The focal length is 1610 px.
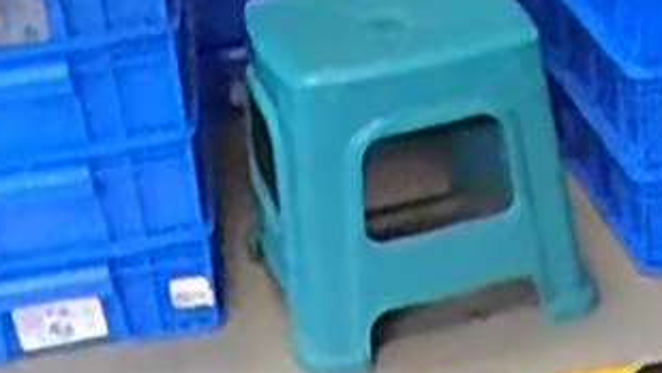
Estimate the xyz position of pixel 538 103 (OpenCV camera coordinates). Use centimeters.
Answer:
(16.7, -6.6, 129.1)

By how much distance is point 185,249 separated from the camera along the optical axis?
1.381m

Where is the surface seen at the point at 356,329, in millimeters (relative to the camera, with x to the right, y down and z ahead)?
(21, 118, 1347)

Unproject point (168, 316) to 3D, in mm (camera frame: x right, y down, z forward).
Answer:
(-141, 112, 1406)

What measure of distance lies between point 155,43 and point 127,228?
178mm

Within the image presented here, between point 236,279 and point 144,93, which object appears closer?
point 144,93

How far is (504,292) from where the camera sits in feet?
4.485

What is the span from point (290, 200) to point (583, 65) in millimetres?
270

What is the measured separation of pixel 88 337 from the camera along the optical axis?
1.408 meters

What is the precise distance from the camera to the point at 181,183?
4.413 ft

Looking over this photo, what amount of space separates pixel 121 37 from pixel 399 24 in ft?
0.722

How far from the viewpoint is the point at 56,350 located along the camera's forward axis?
140.5 centimetres

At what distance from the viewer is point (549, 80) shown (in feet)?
4.344

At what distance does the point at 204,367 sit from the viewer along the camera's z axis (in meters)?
1.370

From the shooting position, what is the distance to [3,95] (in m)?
1.283

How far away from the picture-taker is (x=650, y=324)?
139.5cm

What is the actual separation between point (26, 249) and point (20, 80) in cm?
15.6

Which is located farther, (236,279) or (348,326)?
(236,279)

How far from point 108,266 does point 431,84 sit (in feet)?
1.034

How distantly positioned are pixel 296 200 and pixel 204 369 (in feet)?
0.585
